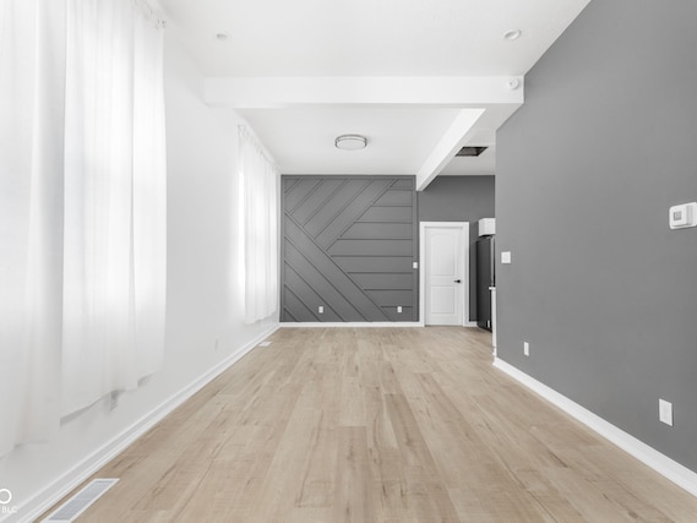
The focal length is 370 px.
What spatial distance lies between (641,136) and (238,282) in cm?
381

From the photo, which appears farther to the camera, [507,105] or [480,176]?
[480,176]

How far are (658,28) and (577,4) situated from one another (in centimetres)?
83

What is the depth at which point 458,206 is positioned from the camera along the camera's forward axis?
7.32 m

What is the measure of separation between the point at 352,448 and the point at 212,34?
3.13 meters

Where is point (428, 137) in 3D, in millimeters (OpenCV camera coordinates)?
(1112, -1722, 5163)

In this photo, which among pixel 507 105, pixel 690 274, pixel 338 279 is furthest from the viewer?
pixel 338 279

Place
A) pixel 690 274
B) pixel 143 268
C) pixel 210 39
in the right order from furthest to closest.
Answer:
pixel 210 39 → pixel 143 268 → pixel 690 274

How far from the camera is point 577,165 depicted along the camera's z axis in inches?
104

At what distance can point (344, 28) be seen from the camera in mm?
2807

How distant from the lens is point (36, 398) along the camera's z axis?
144 centimetres

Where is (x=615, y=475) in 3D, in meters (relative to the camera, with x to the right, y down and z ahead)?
(1.33, 1.06, 1.83)

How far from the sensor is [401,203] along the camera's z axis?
23.7 feet

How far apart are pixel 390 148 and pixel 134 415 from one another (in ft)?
15.5

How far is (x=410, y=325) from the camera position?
23.4 ft

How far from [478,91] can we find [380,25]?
1226mm

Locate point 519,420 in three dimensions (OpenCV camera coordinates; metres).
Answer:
(1.17, 1.08, 2.52)

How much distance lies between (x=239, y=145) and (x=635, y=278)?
395 centimetres

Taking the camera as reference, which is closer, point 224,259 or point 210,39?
point 210,39

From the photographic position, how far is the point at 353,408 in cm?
273

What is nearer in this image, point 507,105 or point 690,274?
point 690,274

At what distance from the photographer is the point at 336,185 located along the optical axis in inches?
283

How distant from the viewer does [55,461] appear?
166 centimetres
